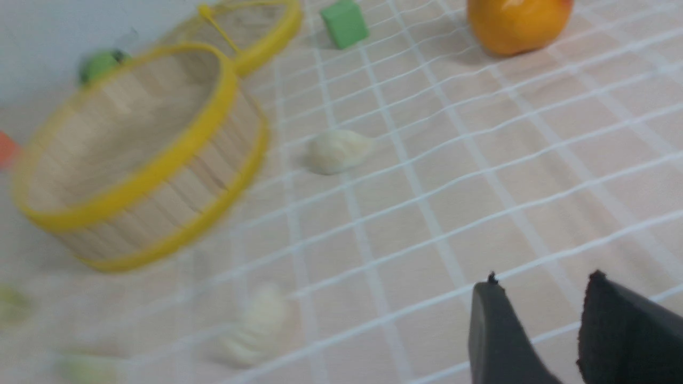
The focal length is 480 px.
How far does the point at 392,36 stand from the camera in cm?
50.4

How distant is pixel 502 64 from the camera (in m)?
0.406

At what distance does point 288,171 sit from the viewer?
0.406 meters

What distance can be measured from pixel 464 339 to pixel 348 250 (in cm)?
10.2

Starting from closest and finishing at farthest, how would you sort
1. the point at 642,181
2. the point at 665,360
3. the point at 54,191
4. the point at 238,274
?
1. the point at 665,360
2. the point at 642,181
3. the point at 238,274
4. the point at 54,191

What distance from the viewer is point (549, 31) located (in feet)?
1.237

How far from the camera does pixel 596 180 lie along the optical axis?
0.288 m

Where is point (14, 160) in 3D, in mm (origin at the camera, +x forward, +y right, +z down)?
(633, -440, -52)

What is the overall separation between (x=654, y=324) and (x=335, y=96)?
39.8cm

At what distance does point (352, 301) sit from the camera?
29.4 cm

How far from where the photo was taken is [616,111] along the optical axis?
0.324m

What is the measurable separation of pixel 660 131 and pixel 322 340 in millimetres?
242

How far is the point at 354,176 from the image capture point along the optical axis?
372 mm

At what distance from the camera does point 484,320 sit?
0.304ft

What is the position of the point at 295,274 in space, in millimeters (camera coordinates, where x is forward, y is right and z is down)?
(327, -38, 50)

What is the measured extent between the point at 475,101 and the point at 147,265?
295mm

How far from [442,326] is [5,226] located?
512 mm

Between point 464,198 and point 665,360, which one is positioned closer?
point 665,360

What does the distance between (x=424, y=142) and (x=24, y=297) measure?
380 millimetres

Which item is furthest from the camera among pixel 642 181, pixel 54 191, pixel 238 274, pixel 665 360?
pixel 54 191

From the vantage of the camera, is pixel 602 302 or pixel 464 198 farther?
pixel 464 198

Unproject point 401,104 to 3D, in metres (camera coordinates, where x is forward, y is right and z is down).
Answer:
(0.416, 0.043, -0.083)

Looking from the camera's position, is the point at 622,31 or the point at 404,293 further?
the point at 622,31
